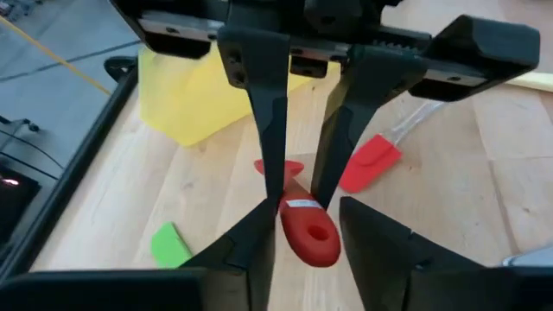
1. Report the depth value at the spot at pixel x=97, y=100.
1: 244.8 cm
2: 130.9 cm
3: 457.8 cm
1
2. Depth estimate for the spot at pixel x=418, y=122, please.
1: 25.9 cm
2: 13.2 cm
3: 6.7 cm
1
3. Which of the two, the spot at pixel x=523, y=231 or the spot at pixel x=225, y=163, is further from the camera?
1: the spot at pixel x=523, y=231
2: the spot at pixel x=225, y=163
2
